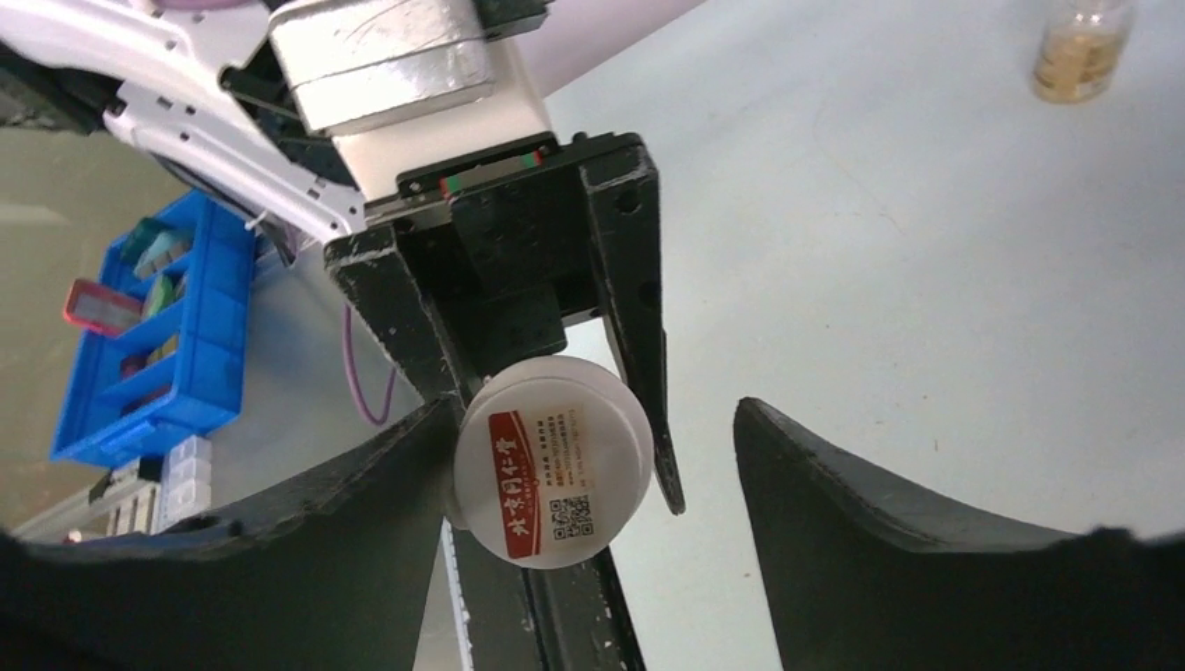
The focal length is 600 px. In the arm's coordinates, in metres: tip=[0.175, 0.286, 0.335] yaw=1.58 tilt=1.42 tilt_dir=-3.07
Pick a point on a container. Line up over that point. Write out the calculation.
Container: at (554, 462)
Where the gripper would land: (595, 407)
Error right in the image ≈ -0.006 m
Error up in the image ≈ -0.016 m
Image right, in the arm's axes = (cos(yaw), sin(yaw)) = (cos(1.58), sin(1.58)) = (-0.009, 1.000)
Image up, in the arm's axes = (-sin(yaw), cos(yaw)) = (-1.000, -0.009)
Move = error right × image right + error up × image up = -0.006 × (-0.009, 1.000) + (-0.016) × (-1.000, -0.009) = (0.016, -0.006) m
Goal = tip + move = (0.175, 0.286) + (0.016, -0.006) = (0.191, 0.280) m
Length of the move = √(0.016² + (-0.006)²) = 0.017 m
Lined up to begin with (within 0.02 m)? 0.017 < 0.02, so yes
